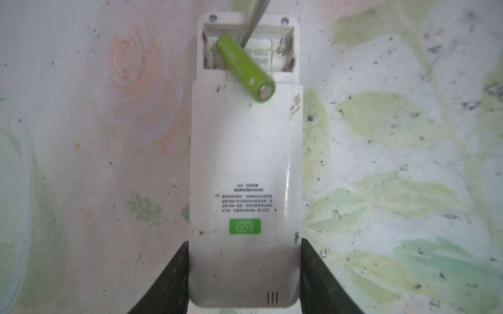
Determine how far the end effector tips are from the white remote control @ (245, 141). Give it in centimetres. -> Approximately 5.6 centimetres
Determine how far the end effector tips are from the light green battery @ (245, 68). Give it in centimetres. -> Approximately 8.7 centimetres
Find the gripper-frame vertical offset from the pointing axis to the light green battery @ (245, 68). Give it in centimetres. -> Up 8.3 centimetres
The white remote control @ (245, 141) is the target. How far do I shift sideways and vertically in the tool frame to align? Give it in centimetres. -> Right 0.1 centimetres; up 5.4 centimetres
